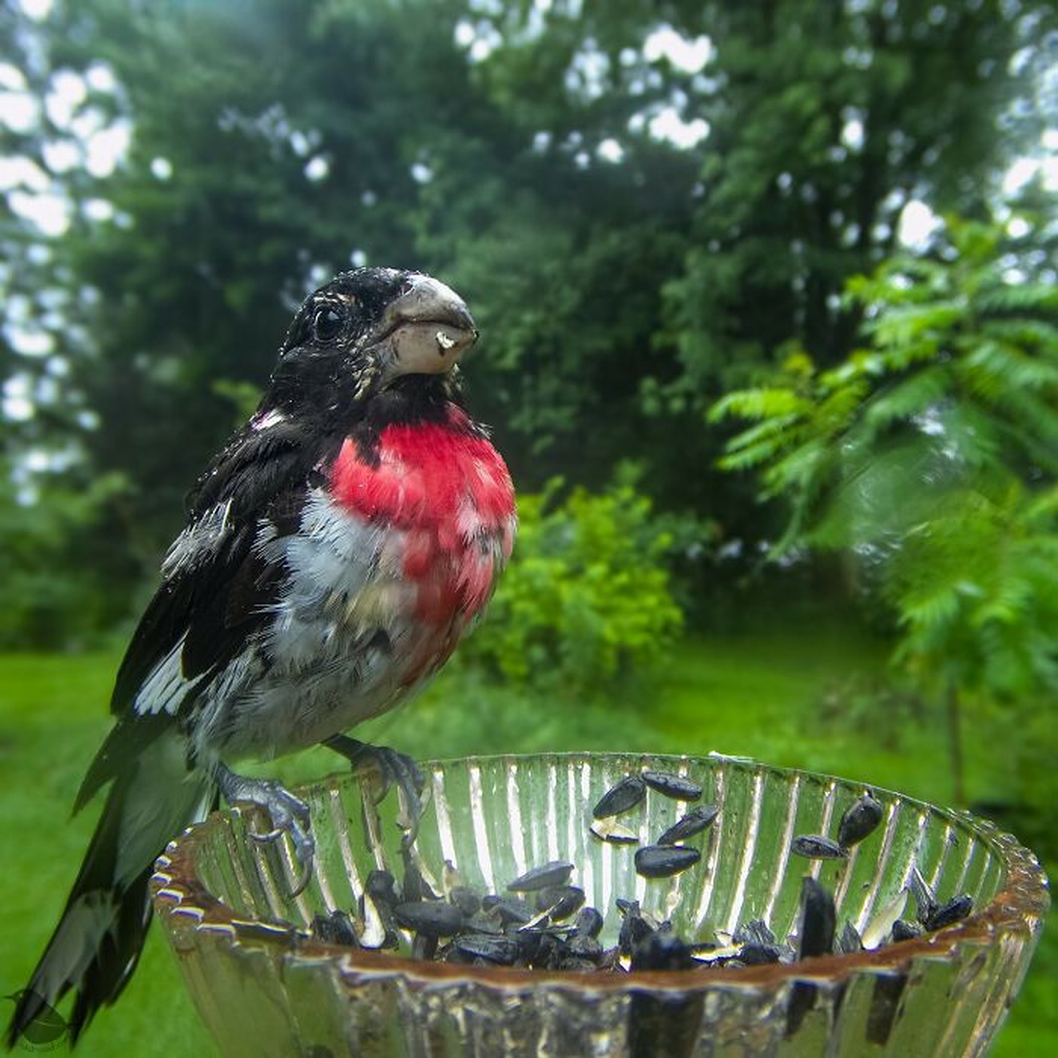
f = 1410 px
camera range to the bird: 267 mm
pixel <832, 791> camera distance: 255 mm
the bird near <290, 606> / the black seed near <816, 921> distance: 113 mm
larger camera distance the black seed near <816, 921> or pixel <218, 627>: pixel <218, 627>
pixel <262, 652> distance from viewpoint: 272 mm
